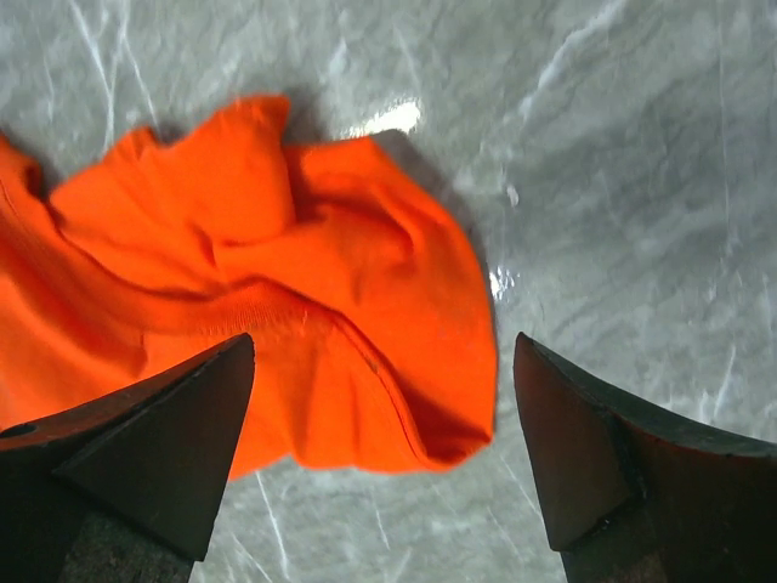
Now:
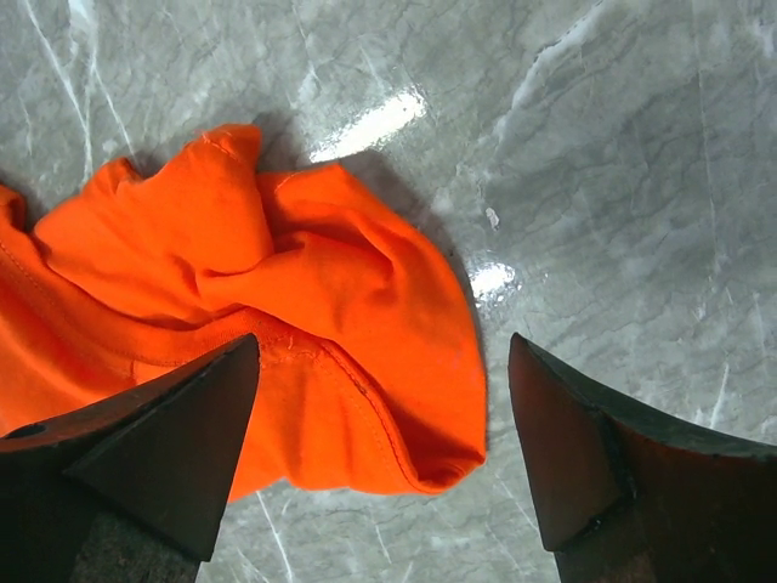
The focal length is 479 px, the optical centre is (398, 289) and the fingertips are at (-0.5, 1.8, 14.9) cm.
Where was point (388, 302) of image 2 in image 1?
[406, 277]
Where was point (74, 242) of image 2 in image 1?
[90, 211]
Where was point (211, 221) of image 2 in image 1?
[236, 189]
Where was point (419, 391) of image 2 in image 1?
[430, 369]
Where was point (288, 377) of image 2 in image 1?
[300, 351]
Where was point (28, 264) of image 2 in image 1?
[41, 232]
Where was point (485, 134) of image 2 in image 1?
[510, 113]
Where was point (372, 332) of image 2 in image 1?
[387, 306]
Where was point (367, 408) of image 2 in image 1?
[377, 386]
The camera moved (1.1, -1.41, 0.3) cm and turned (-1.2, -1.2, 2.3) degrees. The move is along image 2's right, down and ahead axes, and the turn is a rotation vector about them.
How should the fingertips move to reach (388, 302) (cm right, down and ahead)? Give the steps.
In image 1: (406, 277)
Lens distortion: small
Without the rotation = (406, 277) rotated by (1.2, 1.2, -2.3) degrees = (415, 266)
Disparity in y = 266 - 302 = -36 px
Pixels from centre = 266 - 289 = -23 px
Depth = (focal length * move down - pixels from centre * move ahead) / disparity = (479 * (-1.41) - (-23) * 0.3) / (-36) = (-675.39 - (-6.9)) / (-36) = -668.49 / (-36) = 18.6 cm
Right of the camera = (x - centre x) * depth / focal length = (388 - 398) * 18.6 / 479 = -0.4 cm
Down from the camera = (y - centre y) * depth / focal length = (302 - 289) * 18.6 / 479 = 0.5 cm
Offset = (right, down, depth) - fingertips = (-0.4, 0.5, 18.6) - (-0.5, 1.8, 14.9) = (0.1, -1.3, 3.7) cm
Between the fingers? no
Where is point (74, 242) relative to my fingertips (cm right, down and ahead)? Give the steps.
In image 1: (90, 211)
Lens distortion: small
Without the rotation = (90, 211) rotated by (1.2, 1.2, -2.3) degrees = (100, 214)
Disparity in y = 214 - 242 = -28 px
Pixels from centre = 214 - 289 = -75 px
Depth = (focal length * move down - pixels from centre * move ahead) / disparity = (479 * (-1.41) - (-75) * 0.3) / (-28) = (-675.39 - (-22.5)) / (-28) = -652.89 / (-28) = 23.3 cm
Right of the camera ~ -16.0 cm
Down from the camera ~ -2.3 cm
Offset = (right, down, depth) - fingertips = (-16.0, -2.3, 23.3) - (-0.5, 1.8, 14.9) = (-15.5, -4.1, 8.4) cm
Between the fingers? no
